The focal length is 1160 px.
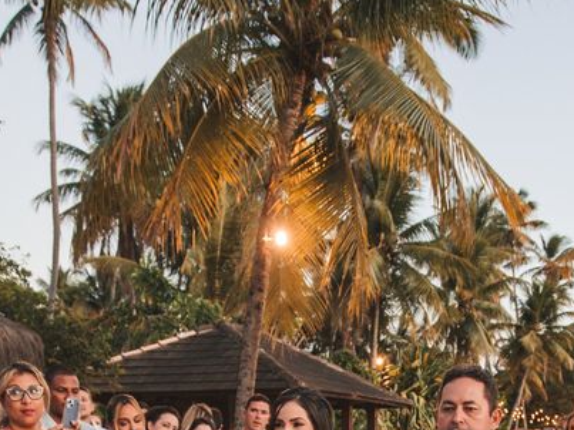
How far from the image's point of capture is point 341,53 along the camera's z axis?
16.0 m

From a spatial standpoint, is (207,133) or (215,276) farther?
(215,276)

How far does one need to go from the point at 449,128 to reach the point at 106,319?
1797 centimetres

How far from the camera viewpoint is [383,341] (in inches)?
2009

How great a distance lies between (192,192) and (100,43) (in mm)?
19365

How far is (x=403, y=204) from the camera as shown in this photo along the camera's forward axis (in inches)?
1729

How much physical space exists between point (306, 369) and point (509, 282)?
3007 cm

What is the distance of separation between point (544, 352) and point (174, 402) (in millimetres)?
35925

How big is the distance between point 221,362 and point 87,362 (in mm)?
3276

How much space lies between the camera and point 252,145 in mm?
16742

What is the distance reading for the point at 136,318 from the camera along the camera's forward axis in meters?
34.1

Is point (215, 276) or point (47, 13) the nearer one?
point (47, 13)

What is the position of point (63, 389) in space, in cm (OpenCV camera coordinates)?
(-153, 119, 806)

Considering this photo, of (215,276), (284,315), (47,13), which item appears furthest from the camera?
(215,276)

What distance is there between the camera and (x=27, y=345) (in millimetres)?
18348

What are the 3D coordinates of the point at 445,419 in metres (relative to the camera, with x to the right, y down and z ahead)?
(0.61, 0.79, 4.47)

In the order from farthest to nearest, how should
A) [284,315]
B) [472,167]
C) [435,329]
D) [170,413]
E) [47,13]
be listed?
[435,329]
[47,13]
[284,315]
[472,167]
[170,413]

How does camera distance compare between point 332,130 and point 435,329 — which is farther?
point 435,329

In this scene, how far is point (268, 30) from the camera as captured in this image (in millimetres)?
16296

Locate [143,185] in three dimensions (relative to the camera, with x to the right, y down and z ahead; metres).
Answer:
(-2.02, -0.41, 16.43)

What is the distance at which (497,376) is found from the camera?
6024 cm

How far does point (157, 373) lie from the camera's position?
23609mm

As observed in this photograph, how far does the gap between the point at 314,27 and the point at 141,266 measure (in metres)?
20.1
